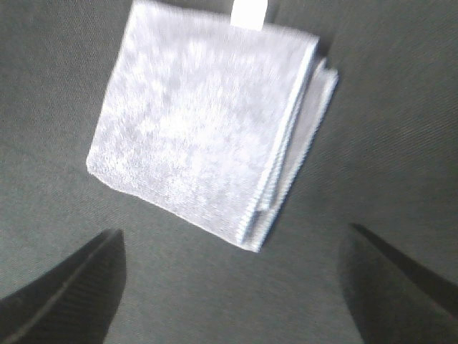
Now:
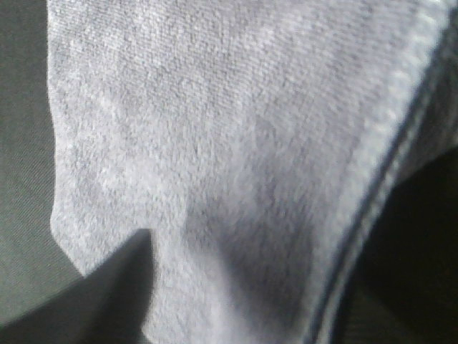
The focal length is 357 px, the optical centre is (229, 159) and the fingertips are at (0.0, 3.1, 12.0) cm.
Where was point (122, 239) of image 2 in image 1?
[153, 158]
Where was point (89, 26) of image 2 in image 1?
[155, 46]
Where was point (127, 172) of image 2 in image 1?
[161, 121]
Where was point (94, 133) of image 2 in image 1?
[140, 101]
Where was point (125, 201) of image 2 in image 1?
[159, 136]
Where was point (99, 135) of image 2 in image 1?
[144, 102]
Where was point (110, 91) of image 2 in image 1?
[161, 79]
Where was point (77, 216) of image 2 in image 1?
[117, 151]
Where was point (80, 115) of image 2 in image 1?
[133, 91]
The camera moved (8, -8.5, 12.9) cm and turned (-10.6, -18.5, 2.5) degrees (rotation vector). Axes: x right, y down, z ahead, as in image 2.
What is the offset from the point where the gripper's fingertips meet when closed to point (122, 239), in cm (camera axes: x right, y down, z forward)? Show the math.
Same point in image 1: (153, 158)
Lens distortion: small
With the camera's turn undone = (153, 158) rotated by (10.6, 18.5, -2.5) degrees = (268, 92)
Parallax in y = 92 - 239 = -147 px
Pixels from centre = 92 - 159 = -67 px
Depth = (focal length * move down - pixels from centre * move ahead) / parallax = (357 * (-8.5) - (-67) * 12.9) / (-147) = (-3034.5 - (-864.3)) / (-147) = -2170.2 / (-147) = 14.8 cm
Right of the camera = (x - centre x) * depth / focal length = (122 - 229) * 14.8 / 357 = -4.4 cm
Down from the camera = (y - centre y) * depth / focal length = (239 - 159) * 14.8 / 357 = 3.3 cm
Offset = (right, down, depth) - fingertips = (-4.4, 3.3, 14.8) - (0.0, 3.1, 12.0) = (-4.4, 0.2, 2.8) cm
Would the fingertips close on that exact spot? no
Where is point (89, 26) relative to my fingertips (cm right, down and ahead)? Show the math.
Same point in image 1: (155, 46)
Lens distortion: small
With the camera's turn undone = (155, 46) rotated by (10.6, 18.5, -2.5) degrees = (264, -29)
Parallax in x = 264 - 89 = 175 px
Pixels from centre = 264 - 229 = 35 px
Depth = (focal length * move right - pixels from centre * move ahead) / parallax = (357 * 8 - 35 * 12.9) / 175 = (2856 - 451.5) / 175 = 2404.5 / 175 = 13.7 cm
Right of the camera = (x - centre x) * depth / focal length = (89 - 229) * 13.7 / 357 = -5.4 cm
Down from the camera = (y - centre y) * depth / focal length = (26 - 159) * 13.7 / 357 = -5.1 cm
Offset = (right, down, depth) - fingertips = (-5.4, -5.1, 13.7) - (0.0, 3.1, 12.0) = (-5.4, -8.2, 1.7) cm
Would the fingertips close on that exact spot? no
